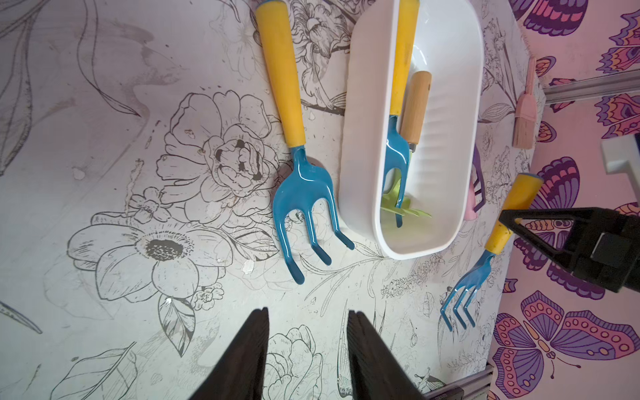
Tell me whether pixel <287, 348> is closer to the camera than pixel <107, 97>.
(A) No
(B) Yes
A
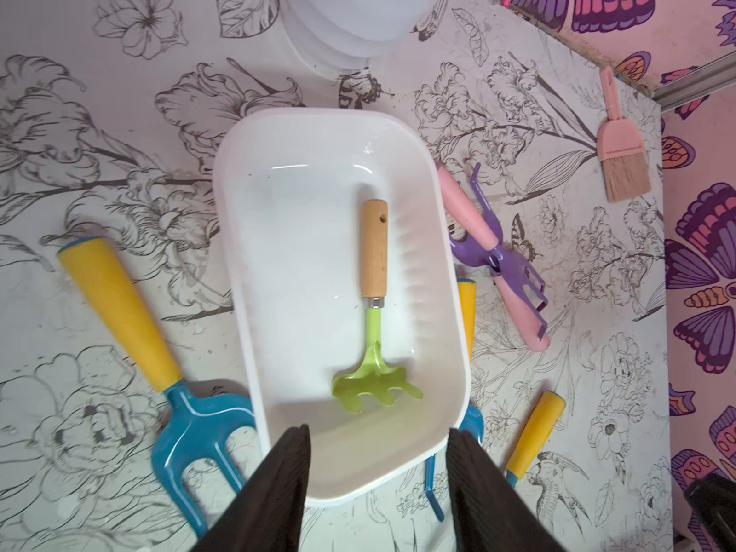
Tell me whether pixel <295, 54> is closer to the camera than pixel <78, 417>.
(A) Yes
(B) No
B
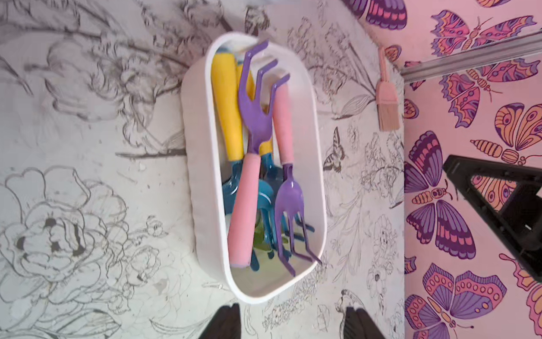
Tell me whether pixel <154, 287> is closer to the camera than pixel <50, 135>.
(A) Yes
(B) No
B
